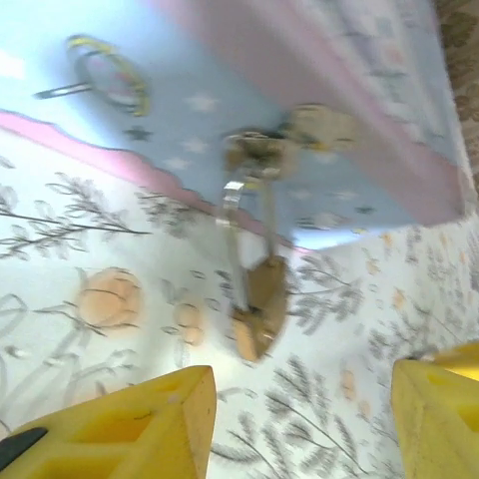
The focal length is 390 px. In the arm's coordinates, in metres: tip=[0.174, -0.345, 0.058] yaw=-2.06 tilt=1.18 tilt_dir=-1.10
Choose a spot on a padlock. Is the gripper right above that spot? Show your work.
Padlock: at (258, 300)
Going straight down, the gripper lands at: (181, 388)
Gap right in the picture ≈ 0.010 m
Gap up in the picture ≈ 0.026 m
Picture right, in the arm's axes = (cos(yaw), sin(yaw)) = (cos(-2.06), sin(-2.06)) = (-0.470, -0.883)
Picture up, in the arm's axes = (-sin(yaw), cos(yaw)) = (0.883, -0.470)
Move = gap right * picture right + gap up * picture up = 0.010 * (-0.470, -0.883) + 0.026 * (0.883, -0.470) = (0.018, -0.021) m
New position = tip + move = (0.174, -0.345) + (0.018, -0.021) = (0.192, -0.366) m
Distance to move = sqrt(0.018^2 + (-0.021)^2) = 0.028 m
Lined up (within 0.02 m)? 0.028 >= 0.02, so no
